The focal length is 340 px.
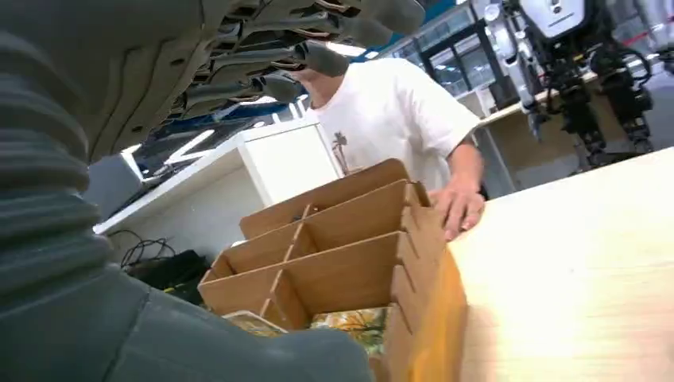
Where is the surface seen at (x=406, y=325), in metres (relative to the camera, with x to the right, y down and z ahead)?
(0.031, 0.063, 0.169)

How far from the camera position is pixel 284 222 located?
333 mm

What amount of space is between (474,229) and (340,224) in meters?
0.262

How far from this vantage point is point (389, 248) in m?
0.211

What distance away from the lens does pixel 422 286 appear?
20.1 centimetres

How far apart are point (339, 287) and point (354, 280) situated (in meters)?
0.014

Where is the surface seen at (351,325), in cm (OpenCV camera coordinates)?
(0.4, 8.0, 21.4)

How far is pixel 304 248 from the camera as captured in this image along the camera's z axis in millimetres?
283

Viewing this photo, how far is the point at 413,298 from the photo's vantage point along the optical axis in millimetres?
184

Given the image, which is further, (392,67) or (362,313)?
(392,67)

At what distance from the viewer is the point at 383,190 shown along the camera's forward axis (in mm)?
255

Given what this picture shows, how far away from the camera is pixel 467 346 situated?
24.4 centimetres

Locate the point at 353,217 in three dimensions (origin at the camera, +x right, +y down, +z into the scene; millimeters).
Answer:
(7, 16, 268)

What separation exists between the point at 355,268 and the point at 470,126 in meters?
0.639

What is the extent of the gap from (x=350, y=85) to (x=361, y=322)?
2.449ft

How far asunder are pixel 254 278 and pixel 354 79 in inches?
27.62

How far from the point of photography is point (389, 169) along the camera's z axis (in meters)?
0.272

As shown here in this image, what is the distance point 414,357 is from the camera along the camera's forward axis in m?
0.167

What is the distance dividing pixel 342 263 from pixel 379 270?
0.084ft
